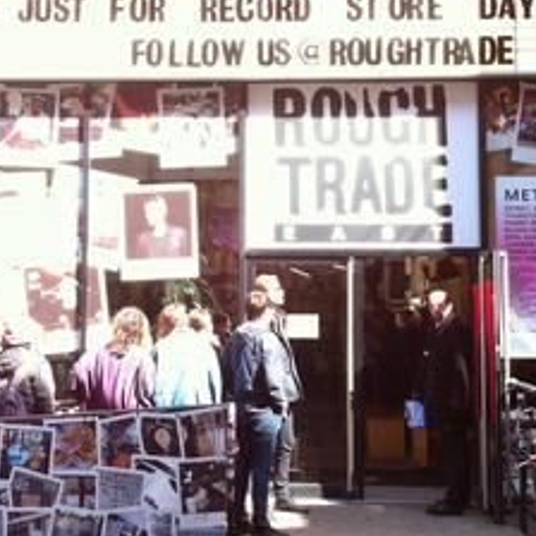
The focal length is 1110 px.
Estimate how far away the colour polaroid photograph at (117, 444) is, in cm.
727.7
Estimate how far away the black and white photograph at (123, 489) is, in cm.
723.8
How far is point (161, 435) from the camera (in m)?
7.258
